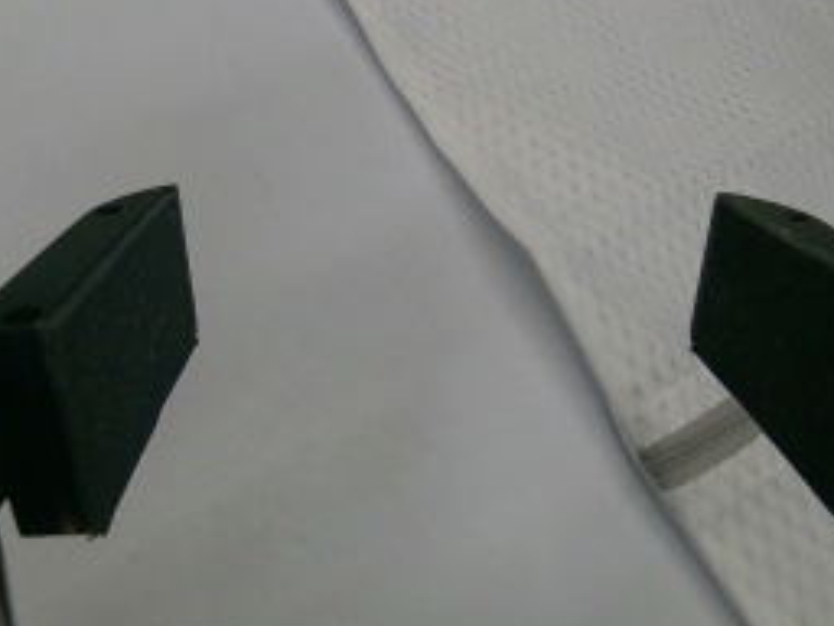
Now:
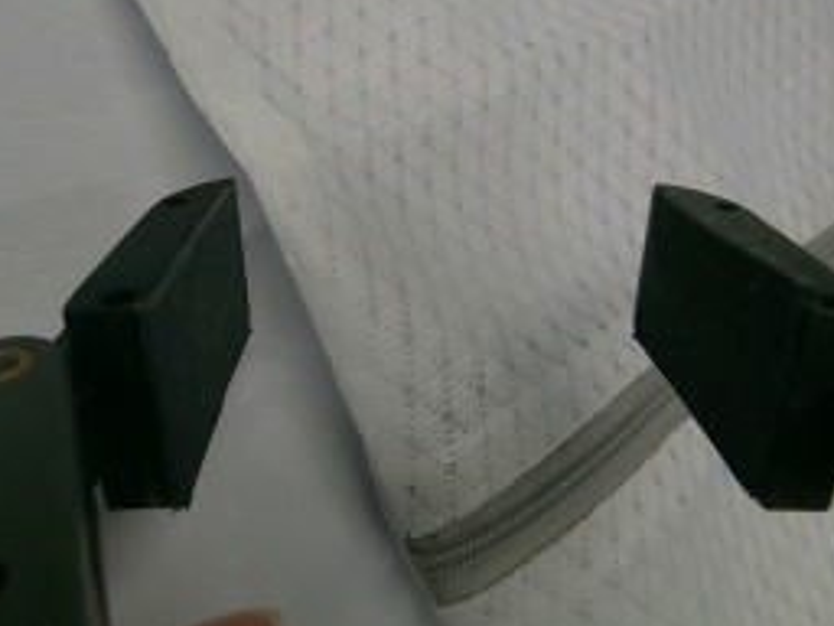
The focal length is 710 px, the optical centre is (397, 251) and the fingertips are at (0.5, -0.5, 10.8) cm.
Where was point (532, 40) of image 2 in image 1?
[675, 170]
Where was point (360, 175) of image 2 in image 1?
[584, 252]
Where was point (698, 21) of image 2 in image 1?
[785, 148]
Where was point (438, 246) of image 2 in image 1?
[635, 288]
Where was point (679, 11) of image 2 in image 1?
[770, 143]
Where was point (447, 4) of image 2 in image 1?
[621, 154]
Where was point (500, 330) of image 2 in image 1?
[668, 346]
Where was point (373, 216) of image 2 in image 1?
[596, 272]
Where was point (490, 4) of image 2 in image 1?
[646, 152]
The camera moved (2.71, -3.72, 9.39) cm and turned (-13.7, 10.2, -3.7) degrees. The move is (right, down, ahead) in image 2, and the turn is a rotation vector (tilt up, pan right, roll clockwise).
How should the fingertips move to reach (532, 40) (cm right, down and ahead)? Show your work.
Same point in image 1: (675, 170)
Lens distortion: small
Without the rotation = (675, 170) rotated by (13.7, -10.2, 3.7) degrees = (558, 13)
Disparity in y = 13 - 40 = -27 px
Pixels from centre = 13 - 251 = -238 px
Depth = (focal length * move down - pixels from centre * move ahead) / disparity = (710 * (-3.72) - (-238) * 9.39) / (-27) = (-2641.2 - (-2234.82)) / (-27) = -406.38 / (-27) = 15.1 cm
Right of the camera = (x - centre x) * depth / focal length = (532 - 397) * 15.1 / 710 = 2.9 cm
Down from the camera = (y - centre y) * depth / focal length = (40 - 251) * 15.1 / 710 = -4.5 cm
From the fingertips = (right, down, depth) - fingertips = (2.9, -4.5, 15.1) - (0.5, -0.5, 10.8) = (2.4, -4.0, 4.3) cm
Between the fingers? no
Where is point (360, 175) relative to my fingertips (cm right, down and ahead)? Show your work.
Same point in image 1: (584, 252)
Lens distortion: small
Without the rotation = (584, 252) rotated by (13.7, -10.2, 3.7) degrees = (461, 89)
Disparity in x = 461 - 360 = 101 px
Pixels from centre = 461 - 397 = 64 px
Depth = (focal length * move right - pixels from centre * move ahead) / disparity = (710 * 2.71 - 64 * 9.39) / 101 = (1924.1 - 600.96) / 101 = 1323.14 / 101 = 13.1 cm
Right of the camera = (x - centre x) * depth / focal length = (360 - 397) * 13.1 / 710 = -0.7 cm
Down from the camera = (y - centre y) * depth / focal length = (175 - 251) * 13.1 / 710 = -1.4 cm
From the fingertips = (right, down, depth) - fingertips = (-0.7, -1.4, 13.1) - (0.5, -0.5, 10.8) = (-1.2, -0.9, 2.3) cm
Between the fingers? no
